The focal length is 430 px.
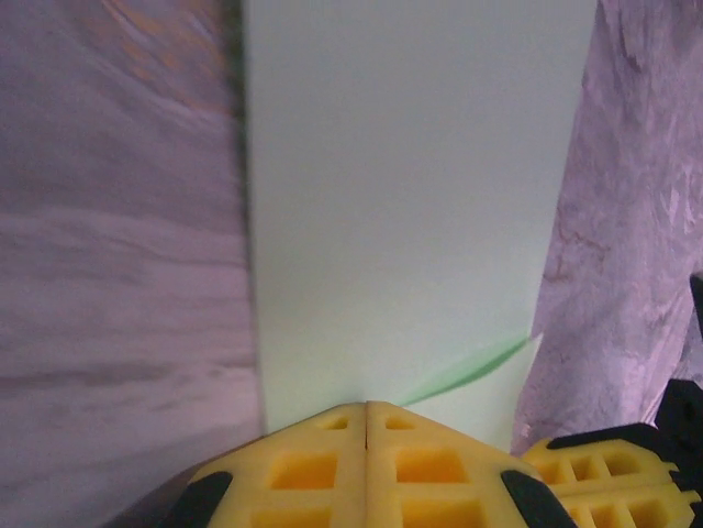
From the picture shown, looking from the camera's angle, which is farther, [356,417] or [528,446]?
[528,446]

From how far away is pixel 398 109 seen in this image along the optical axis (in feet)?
0.266

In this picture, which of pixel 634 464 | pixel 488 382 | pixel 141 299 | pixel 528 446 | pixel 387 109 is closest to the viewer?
pixel 141 299

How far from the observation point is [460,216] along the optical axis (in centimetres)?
10.3

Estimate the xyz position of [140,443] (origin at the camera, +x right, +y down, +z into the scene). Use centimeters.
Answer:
(-3.1, 2.6, 6.1)

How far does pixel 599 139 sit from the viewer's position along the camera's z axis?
16.0 centimetres

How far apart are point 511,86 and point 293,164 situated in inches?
2.71

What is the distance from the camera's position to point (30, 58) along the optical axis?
1.72 inches

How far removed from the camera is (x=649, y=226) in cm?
24.6

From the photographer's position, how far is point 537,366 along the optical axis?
0.549ft

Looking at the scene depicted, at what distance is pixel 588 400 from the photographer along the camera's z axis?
23.4 centimetres

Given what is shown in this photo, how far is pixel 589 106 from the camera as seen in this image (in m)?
0.148

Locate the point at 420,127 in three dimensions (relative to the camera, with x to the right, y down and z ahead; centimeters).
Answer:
(1.3, -2.8, 8.6)

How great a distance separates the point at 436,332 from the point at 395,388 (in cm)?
1.6

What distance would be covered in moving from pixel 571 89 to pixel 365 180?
96 millimetres

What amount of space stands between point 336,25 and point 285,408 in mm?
66

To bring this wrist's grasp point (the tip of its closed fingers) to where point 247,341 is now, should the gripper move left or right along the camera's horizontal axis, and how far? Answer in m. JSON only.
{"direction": "left", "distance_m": 0.019}

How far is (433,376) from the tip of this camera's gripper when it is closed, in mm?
20

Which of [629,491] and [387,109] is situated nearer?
[387,109]

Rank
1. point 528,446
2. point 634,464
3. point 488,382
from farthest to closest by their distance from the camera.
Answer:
point 528,446 > point 634,464 > point 488,382

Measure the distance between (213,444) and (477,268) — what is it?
0.075m

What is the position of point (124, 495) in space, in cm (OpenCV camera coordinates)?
(-3.3, 3.3, 6.1)

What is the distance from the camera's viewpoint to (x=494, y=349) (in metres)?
0.118

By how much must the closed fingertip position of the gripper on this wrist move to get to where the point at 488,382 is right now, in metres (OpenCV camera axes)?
(0.035, -0.002, 0.027)

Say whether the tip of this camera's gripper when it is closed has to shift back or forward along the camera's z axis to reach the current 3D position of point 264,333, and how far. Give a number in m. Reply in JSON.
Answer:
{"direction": "back", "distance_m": 0.021}

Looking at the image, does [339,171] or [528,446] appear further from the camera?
[528,446]
